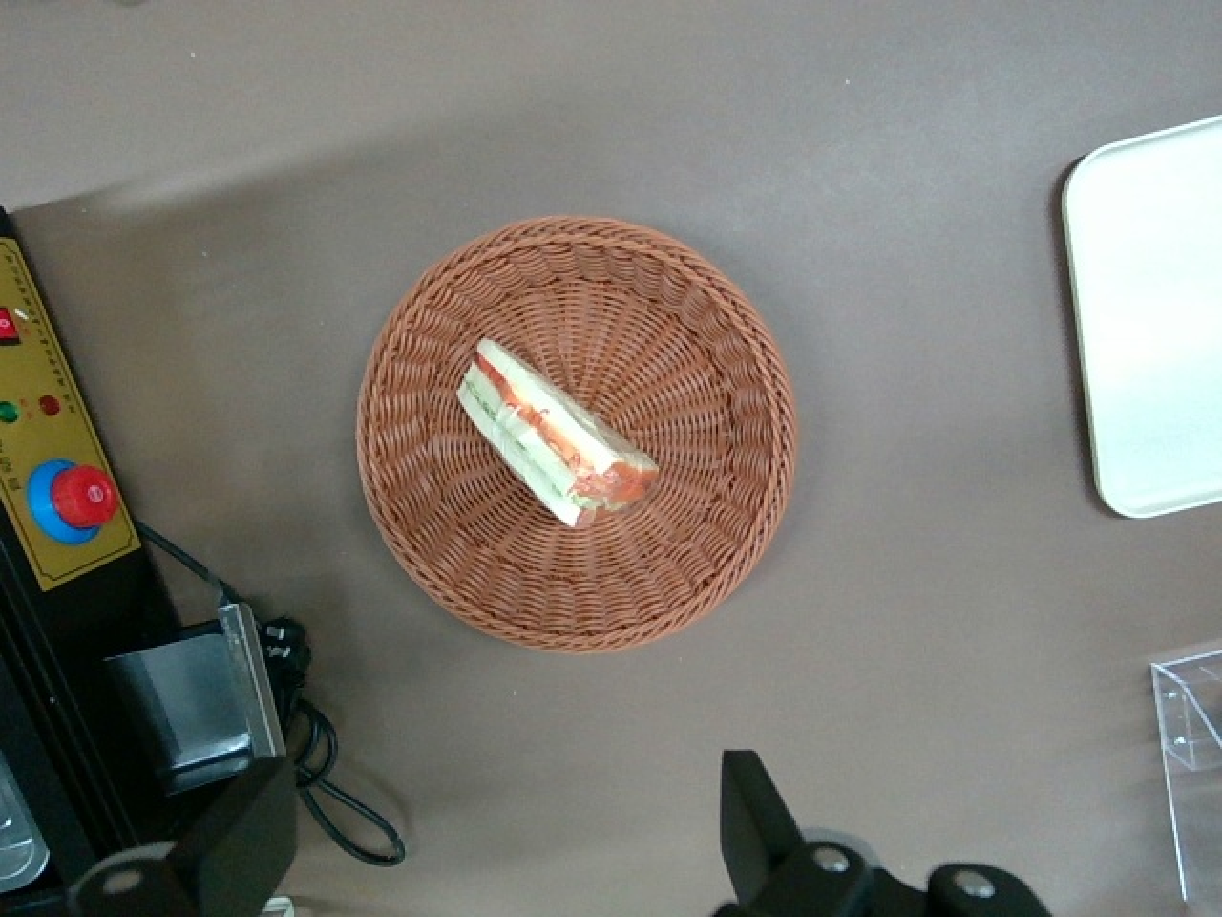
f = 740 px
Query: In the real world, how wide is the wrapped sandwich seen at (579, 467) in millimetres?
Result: approx. 57 mm
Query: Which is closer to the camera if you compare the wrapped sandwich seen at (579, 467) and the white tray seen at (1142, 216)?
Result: the wrapped sandwich
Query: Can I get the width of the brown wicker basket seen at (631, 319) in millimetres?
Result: approx. 290 mm
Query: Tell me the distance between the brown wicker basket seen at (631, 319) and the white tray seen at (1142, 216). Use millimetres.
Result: approx. 357 mm
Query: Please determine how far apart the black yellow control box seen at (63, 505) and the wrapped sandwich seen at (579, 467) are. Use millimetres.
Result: approx. 347 mm
